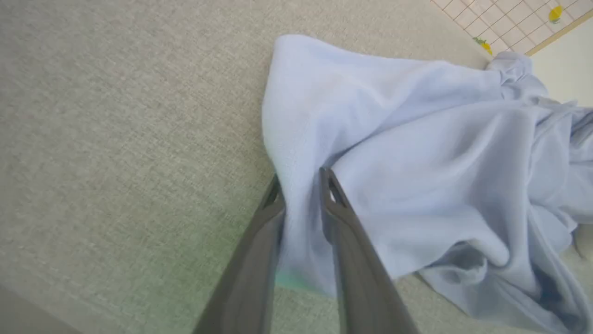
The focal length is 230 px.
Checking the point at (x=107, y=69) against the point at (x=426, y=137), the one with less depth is the point at (x=107, y=69).
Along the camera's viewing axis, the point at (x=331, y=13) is 197 mm out.
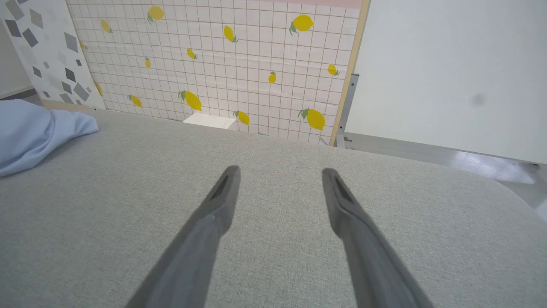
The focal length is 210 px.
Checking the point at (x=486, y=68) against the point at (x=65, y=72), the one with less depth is the point at (x=486, y=68).
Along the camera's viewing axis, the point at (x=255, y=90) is 916 mm out.
